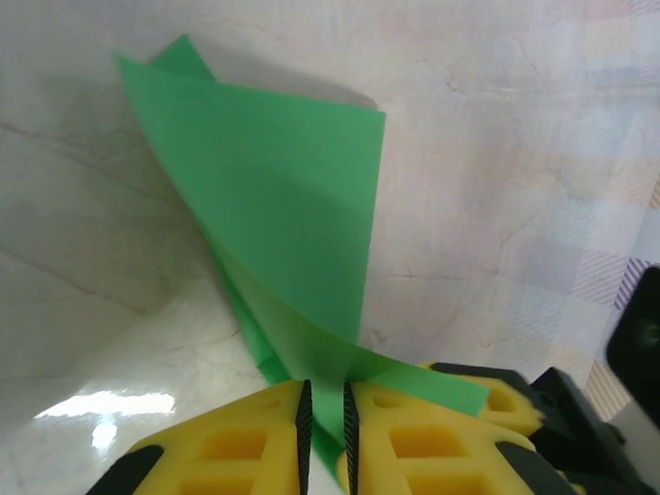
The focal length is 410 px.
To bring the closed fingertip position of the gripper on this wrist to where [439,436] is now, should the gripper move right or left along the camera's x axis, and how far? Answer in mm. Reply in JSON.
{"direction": "right", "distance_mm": 20}

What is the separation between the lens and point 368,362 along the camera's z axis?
89mm

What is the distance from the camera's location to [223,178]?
4.00 inches

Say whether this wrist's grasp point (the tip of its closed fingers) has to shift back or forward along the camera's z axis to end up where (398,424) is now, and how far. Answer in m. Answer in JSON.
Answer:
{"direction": "back", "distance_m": 0.023}

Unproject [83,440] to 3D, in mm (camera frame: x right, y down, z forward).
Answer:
(-57, 45, 94)

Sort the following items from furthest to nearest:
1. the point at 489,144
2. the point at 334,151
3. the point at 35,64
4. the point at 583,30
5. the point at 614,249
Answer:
the point at 614,249 → the point at 583,30 → the point at 489,144 → the point at 334,151 → the point at 35,64

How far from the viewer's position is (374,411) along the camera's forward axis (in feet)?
0.240

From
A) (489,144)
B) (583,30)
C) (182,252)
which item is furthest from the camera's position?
(583,30)

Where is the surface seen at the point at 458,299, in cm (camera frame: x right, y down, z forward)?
(7.2, 2.7, 21.7)

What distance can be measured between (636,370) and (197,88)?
153 mm

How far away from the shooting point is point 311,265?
13.1 centimetres

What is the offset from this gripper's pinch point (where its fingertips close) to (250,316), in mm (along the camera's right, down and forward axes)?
(-22, -16, 25)

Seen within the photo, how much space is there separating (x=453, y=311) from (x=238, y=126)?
0.527 feet

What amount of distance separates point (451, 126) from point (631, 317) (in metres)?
0.097

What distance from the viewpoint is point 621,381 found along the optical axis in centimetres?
13.2

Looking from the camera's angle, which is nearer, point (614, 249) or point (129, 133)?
point (129, 133)

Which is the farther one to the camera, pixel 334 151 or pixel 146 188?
pixel 334 151

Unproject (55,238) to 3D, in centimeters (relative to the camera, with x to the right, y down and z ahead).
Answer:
(-5.4, -0.2, 8.1)

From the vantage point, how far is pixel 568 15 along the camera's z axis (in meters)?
0.231

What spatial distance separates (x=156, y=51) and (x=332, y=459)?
114 mm

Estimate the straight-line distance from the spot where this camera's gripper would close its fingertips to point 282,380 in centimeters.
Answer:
3.7

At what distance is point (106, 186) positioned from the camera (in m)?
0.085

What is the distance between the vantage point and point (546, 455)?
0.135m

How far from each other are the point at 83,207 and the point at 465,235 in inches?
6.80

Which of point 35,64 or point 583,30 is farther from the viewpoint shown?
point 583,30

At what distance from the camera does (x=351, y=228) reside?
5.54 inches

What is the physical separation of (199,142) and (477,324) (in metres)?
0.207
